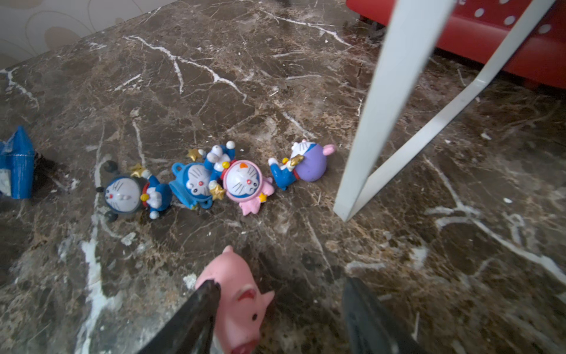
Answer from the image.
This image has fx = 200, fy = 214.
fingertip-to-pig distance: 24 mm
